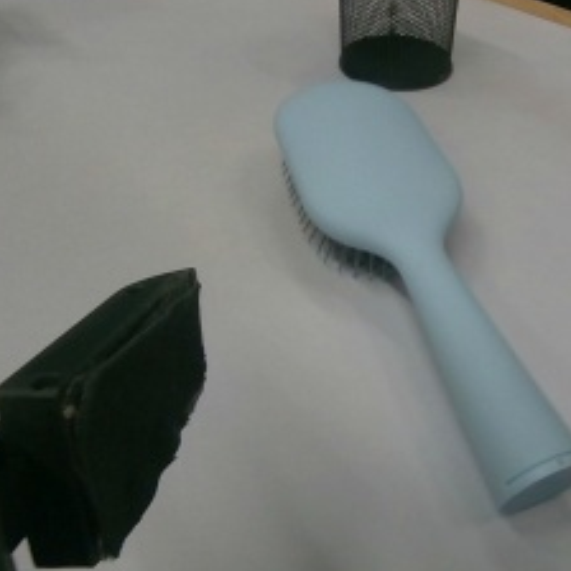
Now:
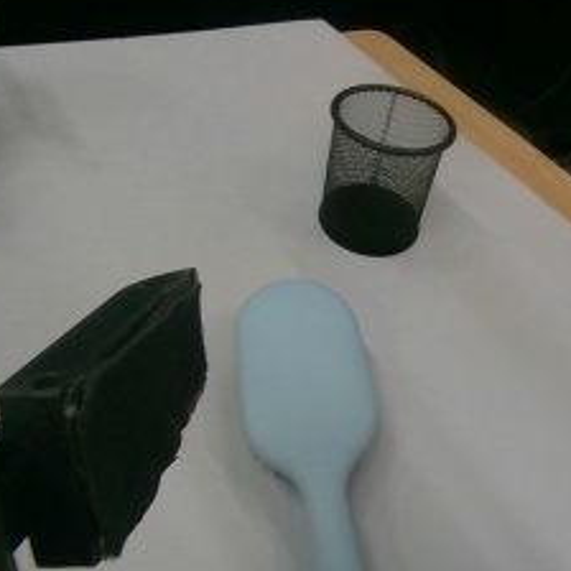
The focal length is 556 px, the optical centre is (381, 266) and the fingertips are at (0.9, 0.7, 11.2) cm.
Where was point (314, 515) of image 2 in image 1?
[413, 274]
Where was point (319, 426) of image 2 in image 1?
[397, 192]
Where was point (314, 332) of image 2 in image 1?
[367, 117]
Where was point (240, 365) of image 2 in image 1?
[288, 161]
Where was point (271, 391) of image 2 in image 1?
[330, 170]
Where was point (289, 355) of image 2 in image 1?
[343, 139]
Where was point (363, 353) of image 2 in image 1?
[426, 134]
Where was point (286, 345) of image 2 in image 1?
[337, 131]
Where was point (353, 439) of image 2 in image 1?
[439, 203]
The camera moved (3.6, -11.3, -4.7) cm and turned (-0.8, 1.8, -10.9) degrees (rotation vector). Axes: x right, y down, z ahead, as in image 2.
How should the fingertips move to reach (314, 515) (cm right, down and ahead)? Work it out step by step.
In image 1: (413, 274)
Lens distortion: small
With the camera's turn undone = (413, 274) rotated by (0.8, -1.8, 10.9) degrees = (394, 271)
Shift in y = 271 − 515 = -244 px
Pixels from centre = 271 − 266 = 5 px
Depth = (focal length × move down − pixels from centre × move ahead) ÷ shift = (556 × (-11.3) − 5 × (-4.7)) ÷ (-244) = (-6282.8 − (-23.5)) ÷ (-244) = -6259.3 ÷ (-244) = 25.7 cm
Right of the camera = (x − centre x) × depth ÷ focal length = (314 − 381) × 25.7 ÷ 556 = -3.1 cm
Down from the camera = (y − centre y) × depth ÷ focal length = (515 − 266) × 25.7 ÷ 556 = 11.5 cm
Offset = (right, down, depth) − fingertips = (-3.1, 11.5, 25.7) − (0.9, 0.7, 11.2) = (-4.0, 10.8, 14.5) cm
Would the fingertips close on that exact spot? no
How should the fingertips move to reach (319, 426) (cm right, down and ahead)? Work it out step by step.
In image 1: (397, 192)
Lens distortion: small
With the camera's turn undone = (397, 192) rotated by (0.8, -1.8, 10.9) degrees = (394, 187)
Shift in y = 187 − 426 = -239 px
Pixels from centre = 187 − 266 = -79 px
Depth = (focal length × move down − pixels from centre × move ahead) ÷ shift = (556 × (-11.3) − (-79) × (-4.7)) ÷ (-239) = (-6282.8 − 371.3) ÷ (-239) = -6654.1 ÷ (-239) = 27.8 cm
Right of the camera = (x − centre x) × depth ÷ focal length = (319 − 381) × 27.8 ÷ 556 = -3.1 cm
Down from the camera = (y − centre y) × depth ÷ focal length = (426 − 266) × 27.8 ÷ 556 = 8.0 cm
Offset = (right, down, depth) − fingertips = (-3.1, 8.0, 27.8) − (0.9, 0.7, 11.2) = (-4.0, 7.3, 16.6) cm
Would the fingertips close on that exact spot? no
